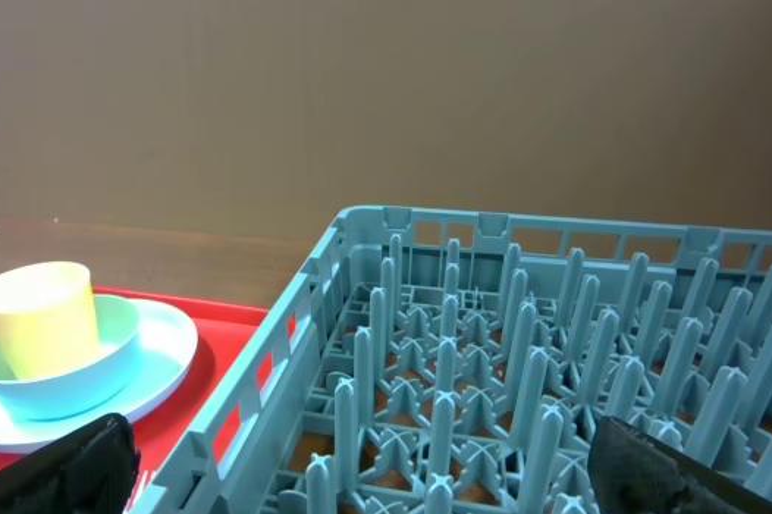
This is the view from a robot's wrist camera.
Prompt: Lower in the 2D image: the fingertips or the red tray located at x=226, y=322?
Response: In the 2D image, the fingertips appear lower than the red tray located at x=226, y=322.

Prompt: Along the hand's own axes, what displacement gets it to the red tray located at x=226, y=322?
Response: The gripper should go 135 mm left, 177 mm down and 330 mm forward.

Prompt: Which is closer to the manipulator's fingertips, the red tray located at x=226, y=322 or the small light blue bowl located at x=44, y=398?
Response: The closer one is the small light blue bowl.

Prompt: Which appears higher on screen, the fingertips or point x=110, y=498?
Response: The fingertips are higher in the picture.

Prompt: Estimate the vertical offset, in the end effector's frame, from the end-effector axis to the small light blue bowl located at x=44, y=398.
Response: It's 144 mm down.

